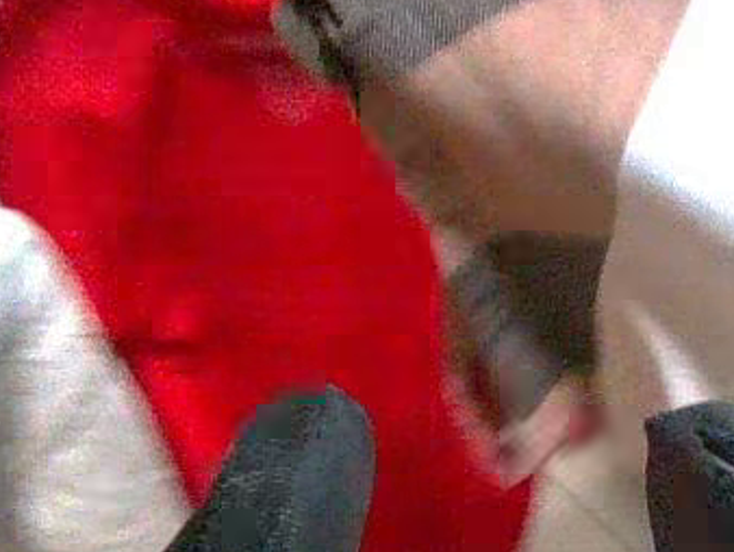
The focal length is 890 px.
Q: Can you tell how far the spot at pixel (444, 98) is from the camera? Tell me briefly.
A: 0.171 m or so.
Q: I'm checking: the spot at pixel (474, 316) further than 0.32 m from the camera? Reply YES or NO.
A: NO
Q: Which is nearest the camera out of the spot at pixel (29, 453) and the spot at pixel (606, 344)? Tell me briefly.
A: It looks like the spot at pixel (606, 344) is nearer.
Q: What's the depth to the spot at pixel (706, 340)? Tell me briefly.
A: The spot at pixel (706, 340) sits about 0.161 m away.
Q: Between the spot at pixel (29, 453) and the spot at pixel (444, 98), how far is it? Tell me briefly.
A: Roughly 0.314 m in a straight line.
Q: Please tell me the depth of the spot at pixel (676, 22) as seen from the camera. Tell me briefly.
A: Close to 0.147 m.
Q: Judging from the image, how far is the spot at pixel (474, 316) from the spot at pixel (676, 22)? Tell me briefly.
A: 0.082 m
